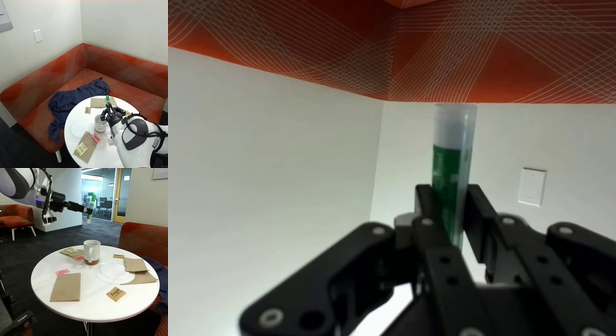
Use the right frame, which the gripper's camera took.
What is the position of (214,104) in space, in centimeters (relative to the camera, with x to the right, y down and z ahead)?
(-54.6, -19.6, 104.3)

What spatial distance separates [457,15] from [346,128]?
0.639 metres

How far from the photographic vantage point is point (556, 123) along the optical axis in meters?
1.180

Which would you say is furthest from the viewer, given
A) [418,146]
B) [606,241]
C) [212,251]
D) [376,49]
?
[418,146]

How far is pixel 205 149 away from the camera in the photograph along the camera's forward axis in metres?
1.049

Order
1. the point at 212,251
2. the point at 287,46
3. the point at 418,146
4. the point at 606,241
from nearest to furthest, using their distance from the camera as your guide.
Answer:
the point at 606,241, the point at 287,46, the point at 212,251, the point at 418,146

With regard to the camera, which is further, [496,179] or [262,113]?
[496,179]

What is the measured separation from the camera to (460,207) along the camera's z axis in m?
0.156

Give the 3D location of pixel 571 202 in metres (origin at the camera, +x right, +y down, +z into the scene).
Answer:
(0.597, 0.116, 1.160)

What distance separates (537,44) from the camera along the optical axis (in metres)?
0.983

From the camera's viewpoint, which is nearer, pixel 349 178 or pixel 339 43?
pixel 339 43

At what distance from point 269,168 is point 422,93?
634mm

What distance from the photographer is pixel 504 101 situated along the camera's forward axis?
109.7cm

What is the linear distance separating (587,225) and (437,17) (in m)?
0.865

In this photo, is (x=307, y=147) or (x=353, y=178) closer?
(x=307, y=147)

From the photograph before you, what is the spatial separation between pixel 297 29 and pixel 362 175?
2.561 feet

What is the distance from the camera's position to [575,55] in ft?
3.021

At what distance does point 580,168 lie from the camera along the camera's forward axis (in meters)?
1.137

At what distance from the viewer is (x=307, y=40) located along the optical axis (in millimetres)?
1057

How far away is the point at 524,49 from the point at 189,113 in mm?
998

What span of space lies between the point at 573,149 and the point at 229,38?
1100 mm

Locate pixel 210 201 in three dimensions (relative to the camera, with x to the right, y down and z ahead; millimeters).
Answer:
(-585, 107, 1090)

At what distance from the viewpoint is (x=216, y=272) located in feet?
3.785
